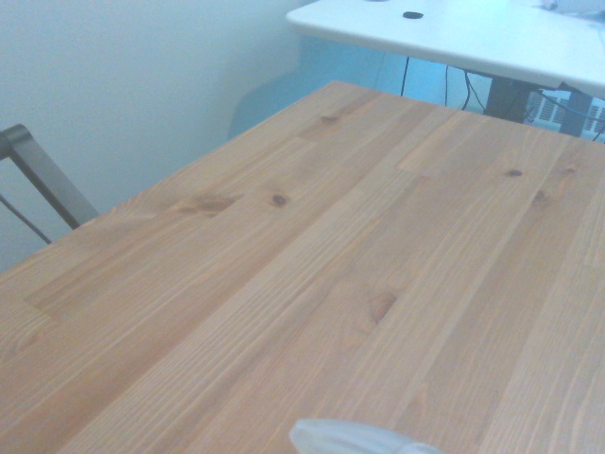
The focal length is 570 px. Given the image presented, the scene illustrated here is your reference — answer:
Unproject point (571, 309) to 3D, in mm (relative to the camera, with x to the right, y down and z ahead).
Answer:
(204, 57, 432)

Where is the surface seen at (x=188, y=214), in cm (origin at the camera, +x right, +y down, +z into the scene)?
(-10.0, -1.8, 51.9)

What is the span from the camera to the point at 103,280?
440 mm

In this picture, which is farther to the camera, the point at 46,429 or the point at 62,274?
the point at 62,274

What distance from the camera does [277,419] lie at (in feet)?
1.13

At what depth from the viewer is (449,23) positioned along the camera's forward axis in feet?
3.35

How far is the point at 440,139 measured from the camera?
2.162 ft

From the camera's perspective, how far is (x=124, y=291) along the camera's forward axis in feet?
1.41

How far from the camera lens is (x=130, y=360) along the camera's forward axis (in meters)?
0.38

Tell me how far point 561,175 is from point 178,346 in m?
0.43

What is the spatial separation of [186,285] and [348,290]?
12.4 centimetres

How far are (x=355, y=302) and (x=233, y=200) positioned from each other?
172mm

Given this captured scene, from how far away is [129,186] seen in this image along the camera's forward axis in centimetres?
97.2

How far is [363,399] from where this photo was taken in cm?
35.8

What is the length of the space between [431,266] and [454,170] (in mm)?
170

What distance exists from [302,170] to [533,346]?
0.940 feet

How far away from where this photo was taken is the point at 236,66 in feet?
3.55

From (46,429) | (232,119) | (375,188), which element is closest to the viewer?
(46,429)

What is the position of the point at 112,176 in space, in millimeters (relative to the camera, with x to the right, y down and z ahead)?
(-303, -94, 936)

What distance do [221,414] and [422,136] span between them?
16.93 inches

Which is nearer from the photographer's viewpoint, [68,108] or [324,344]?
[324,344]

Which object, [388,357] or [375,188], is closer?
[388,357]

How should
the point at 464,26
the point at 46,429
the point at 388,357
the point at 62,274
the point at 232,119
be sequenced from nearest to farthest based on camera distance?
the point at 46,429, the point at 388,357, the point at 62,274, the point at 464,26, the point at 232,119
